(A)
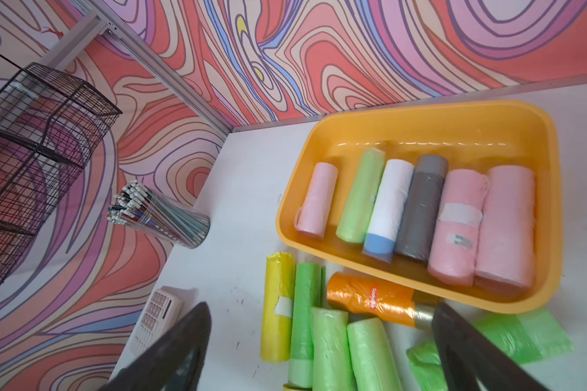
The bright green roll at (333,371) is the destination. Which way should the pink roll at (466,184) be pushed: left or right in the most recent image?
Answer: Left
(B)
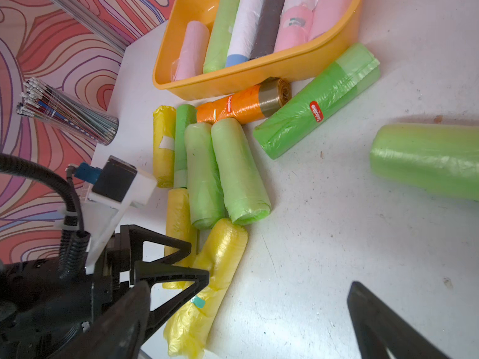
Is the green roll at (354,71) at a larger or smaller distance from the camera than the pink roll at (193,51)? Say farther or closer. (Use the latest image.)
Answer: Closer
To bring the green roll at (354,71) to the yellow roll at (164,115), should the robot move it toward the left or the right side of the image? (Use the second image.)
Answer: Left
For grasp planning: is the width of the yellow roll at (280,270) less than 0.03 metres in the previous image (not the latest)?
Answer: No
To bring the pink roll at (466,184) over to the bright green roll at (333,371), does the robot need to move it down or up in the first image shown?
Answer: Down
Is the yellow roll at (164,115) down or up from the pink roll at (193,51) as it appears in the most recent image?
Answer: Down
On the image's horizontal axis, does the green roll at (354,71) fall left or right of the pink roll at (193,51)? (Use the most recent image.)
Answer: Right
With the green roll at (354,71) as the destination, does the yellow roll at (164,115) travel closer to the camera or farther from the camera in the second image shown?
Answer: Closer
